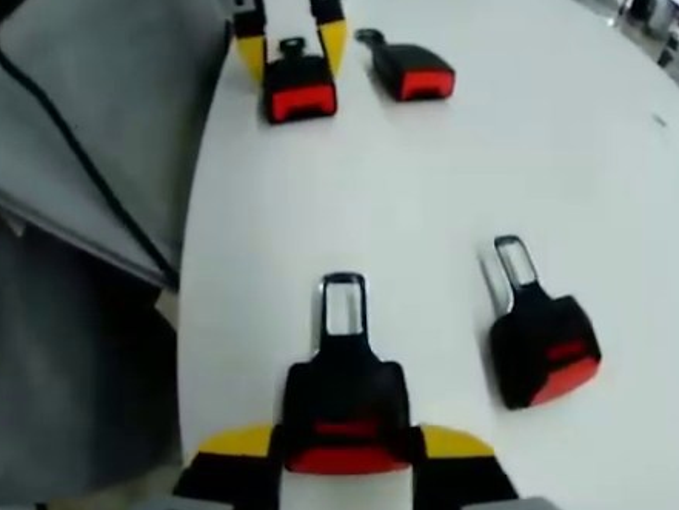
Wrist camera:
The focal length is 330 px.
I want to know how far the spot at (544, 136) is from the camera. Report lengths in centimeters. No need to be exact. Tell me briefly.

Somewhere near 23 centimetres.

Guess how far the spot at (103, 216) is from the lens. Report lengths in centimeters. No need to be exact. Tell me briefly.

Depth: 15 centimetres.

Has the spot at (239, 307) got more than 8 centimetres of space between it and the camera? (yes/no)

Yes.

What's the range from the camera to the spot at (305, 328)? Report lengths in centimeters. No need to be exact. Tell me briefly.

The spot at (305, 328) sits about 15 centimetres away.

So how far is the spot at (305, 328) from the spot at (242, 444)? Report lengths in centimeters. No need to be exact. Tell me briefly.

Around 8 centimetres, point to point.

What's the distance to the spot at (482, 389) from the camera position? Report lengths in centimeters. No need to be exact. Tell me briefly.

Somewhere near 14 centimetres.

What distance separates the spot at (242, 444) from the camera? Report lengths in centimeters. No need to be exact. Tell me briefly.

Looks like 8 centimetres.

What's the distance to the spot at (544, 43) from the camera position? Report lengths in centimeters. No need to be exact. Tell me briefly.

It's roughly 35 centimetres from the lens.

